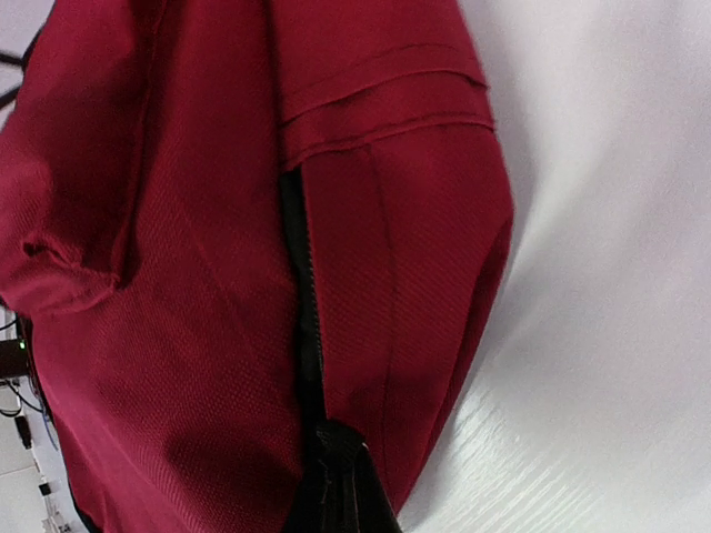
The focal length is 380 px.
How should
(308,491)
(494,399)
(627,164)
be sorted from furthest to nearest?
(494,399)
(627,164)
(308,491)

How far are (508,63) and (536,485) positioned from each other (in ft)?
0.489

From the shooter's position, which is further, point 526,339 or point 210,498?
point 526,339

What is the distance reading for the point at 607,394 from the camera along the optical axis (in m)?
0.099

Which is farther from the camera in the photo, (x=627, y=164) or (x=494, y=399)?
(x=494, y=399)

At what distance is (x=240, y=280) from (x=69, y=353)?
0.078 m

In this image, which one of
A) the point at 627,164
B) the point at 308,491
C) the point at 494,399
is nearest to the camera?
the point at 308,491

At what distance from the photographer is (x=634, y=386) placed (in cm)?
9.4

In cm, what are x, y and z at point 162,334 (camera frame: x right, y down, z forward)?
(-5.3, 1.9, 9.9)

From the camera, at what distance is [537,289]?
11.2cm

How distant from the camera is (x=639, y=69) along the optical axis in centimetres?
8.7

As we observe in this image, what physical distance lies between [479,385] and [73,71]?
18.2 cm

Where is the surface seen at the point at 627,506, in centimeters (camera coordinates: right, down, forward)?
(9.9, 8.5, 9.1)

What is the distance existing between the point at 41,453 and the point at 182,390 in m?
0.869

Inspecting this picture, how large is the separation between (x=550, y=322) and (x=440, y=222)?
5.0cm

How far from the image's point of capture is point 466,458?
0.412 ft

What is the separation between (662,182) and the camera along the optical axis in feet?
0.287

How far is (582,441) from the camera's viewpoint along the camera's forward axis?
0.337ft

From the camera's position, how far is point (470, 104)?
102mm

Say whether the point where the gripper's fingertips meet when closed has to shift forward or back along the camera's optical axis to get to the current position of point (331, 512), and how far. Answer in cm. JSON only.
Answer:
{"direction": "back", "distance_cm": 2.5}

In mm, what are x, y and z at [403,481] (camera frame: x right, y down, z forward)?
(19, 72, 115)

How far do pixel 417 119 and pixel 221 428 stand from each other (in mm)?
102

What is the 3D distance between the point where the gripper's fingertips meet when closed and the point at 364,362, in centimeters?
2.7

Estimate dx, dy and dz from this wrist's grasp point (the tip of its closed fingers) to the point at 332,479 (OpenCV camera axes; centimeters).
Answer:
(-0.6, -0.3, -1.6)

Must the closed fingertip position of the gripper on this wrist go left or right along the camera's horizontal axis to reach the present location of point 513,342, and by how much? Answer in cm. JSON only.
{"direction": "right", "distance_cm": 5.2}

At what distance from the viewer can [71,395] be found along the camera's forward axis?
0.374ft
